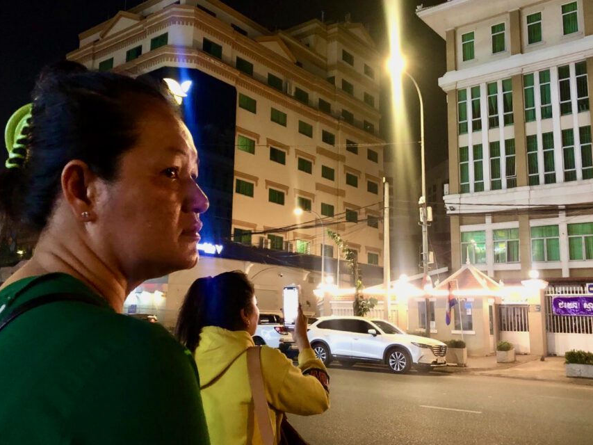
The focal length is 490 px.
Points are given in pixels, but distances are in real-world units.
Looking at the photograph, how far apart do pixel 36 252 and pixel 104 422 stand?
48 cm

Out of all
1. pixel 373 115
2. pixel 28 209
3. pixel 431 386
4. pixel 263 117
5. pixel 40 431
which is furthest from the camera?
pixel 373 115

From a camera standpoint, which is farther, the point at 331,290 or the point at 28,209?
the point at 331,290

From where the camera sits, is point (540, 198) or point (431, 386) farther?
point (540, 198)

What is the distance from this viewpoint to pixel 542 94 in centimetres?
2490

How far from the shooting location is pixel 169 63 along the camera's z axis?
30.5 m

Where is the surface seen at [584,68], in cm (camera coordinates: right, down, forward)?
(1387, -742, 2397)

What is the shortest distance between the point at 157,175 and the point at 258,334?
18.2 meters

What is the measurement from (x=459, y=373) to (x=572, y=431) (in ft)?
27.2

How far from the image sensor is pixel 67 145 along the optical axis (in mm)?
978

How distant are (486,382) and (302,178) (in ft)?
87.2

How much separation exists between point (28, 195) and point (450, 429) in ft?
23.8

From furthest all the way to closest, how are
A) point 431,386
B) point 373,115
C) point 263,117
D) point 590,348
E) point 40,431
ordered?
point 373,115
point 263,117
point 590,348
point 431,386
point 40,431

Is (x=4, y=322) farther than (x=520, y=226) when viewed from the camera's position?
No

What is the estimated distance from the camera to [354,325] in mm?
15848

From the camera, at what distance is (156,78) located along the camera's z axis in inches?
46.1

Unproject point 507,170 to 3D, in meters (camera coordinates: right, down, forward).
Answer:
(10.79, -2.69, 25.42)

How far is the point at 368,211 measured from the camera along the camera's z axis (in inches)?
1738

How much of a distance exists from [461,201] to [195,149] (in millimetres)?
26562

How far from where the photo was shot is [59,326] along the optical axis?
685 mm

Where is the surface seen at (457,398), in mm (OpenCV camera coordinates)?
(3172, 3484, 9785)

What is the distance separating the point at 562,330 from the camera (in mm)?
20039

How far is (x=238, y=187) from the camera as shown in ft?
108
